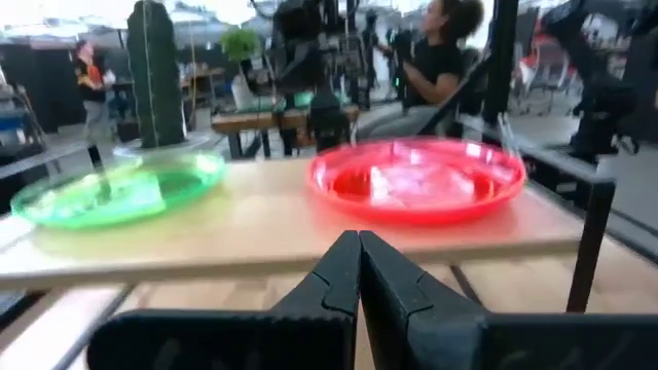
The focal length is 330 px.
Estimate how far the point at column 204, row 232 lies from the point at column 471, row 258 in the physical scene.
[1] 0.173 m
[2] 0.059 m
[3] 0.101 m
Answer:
[1] 0.173 m
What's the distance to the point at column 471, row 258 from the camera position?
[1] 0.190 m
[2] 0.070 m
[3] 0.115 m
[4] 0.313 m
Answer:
[1] 0.190 m
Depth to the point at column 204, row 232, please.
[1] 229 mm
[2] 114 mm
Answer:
[1] 229 mm
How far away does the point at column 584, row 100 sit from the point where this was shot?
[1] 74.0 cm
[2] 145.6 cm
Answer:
[1] 74.0 cm
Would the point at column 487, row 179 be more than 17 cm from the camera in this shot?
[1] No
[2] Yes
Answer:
[2] Yes
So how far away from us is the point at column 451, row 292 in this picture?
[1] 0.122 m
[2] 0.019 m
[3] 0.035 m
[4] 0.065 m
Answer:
[4] 0.065 m
